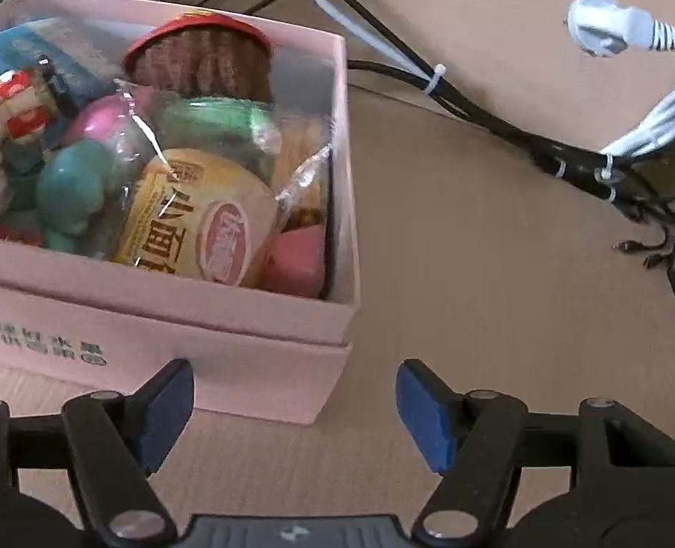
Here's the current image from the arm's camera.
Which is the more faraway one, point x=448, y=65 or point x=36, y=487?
point x=448, y=65
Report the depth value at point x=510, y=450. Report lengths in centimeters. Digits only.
7.7
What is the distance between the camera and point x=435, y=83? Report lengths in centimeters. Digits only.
34.7
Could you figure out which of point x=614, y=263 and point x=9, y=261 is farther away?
point x=614, y=263
